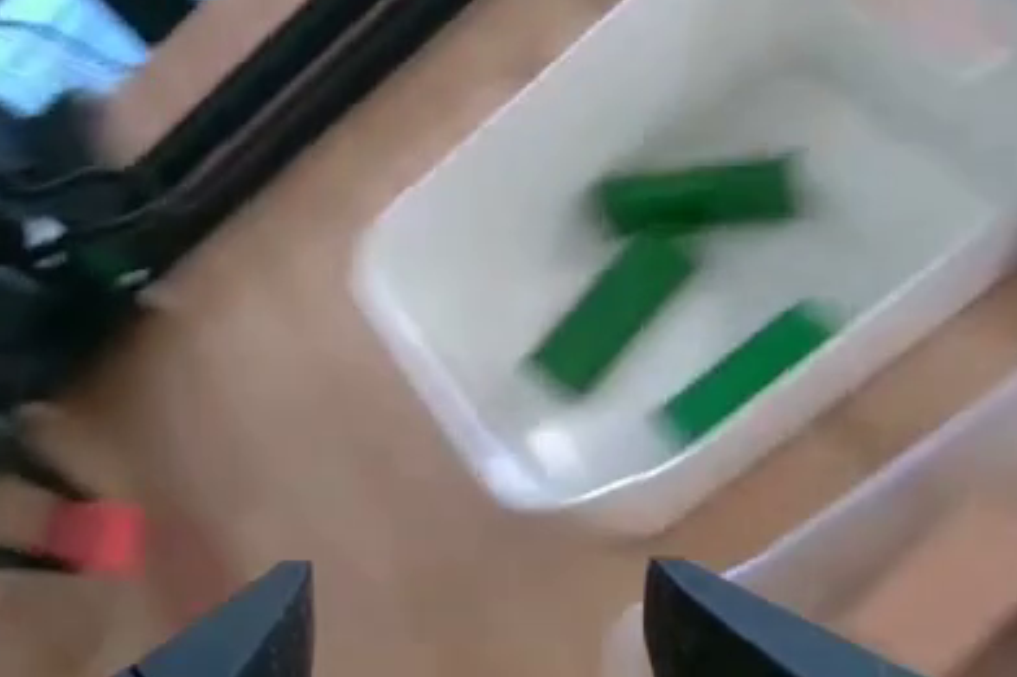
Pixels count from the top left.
**Question:** I'm curious how wide the green bar seen at (649, 268) is. [mm] A rough figure will do. Answer in JSON.
**Answer:** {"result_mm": 25}

**Question:** What is the longest dimension of the green bar seen at (649, 268), in mm? A rough figure will do. Answer in JSON.
**Answer:** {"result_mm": 69}

**Question:** Where along the depth axis is the white bin seen at (725, 71), counting from the camera, in mm? A rough figure will do. Answer in JSON.
**Answer:** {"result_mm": 340}

